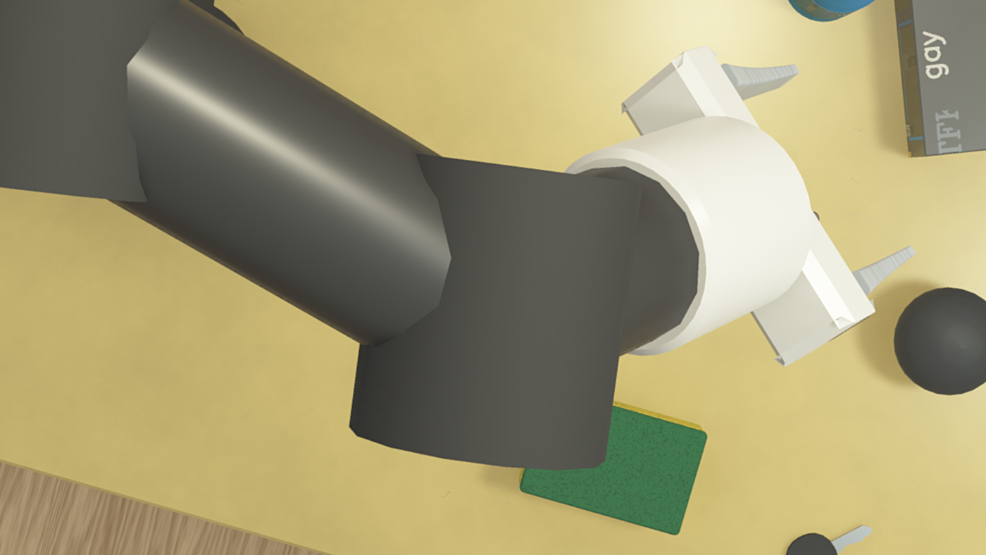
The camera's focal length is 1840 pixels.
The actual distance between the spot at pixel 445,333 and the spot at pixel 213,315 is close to 0.48 m.
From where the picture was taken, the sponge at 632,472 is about 0.97 m away.
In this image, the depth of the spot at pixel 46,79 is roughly 0.49 m.
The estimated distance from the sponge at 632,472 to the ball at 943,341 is 0.17 m.
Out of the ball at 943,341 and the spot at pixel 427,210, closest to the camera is the spot at pixel 427,210.
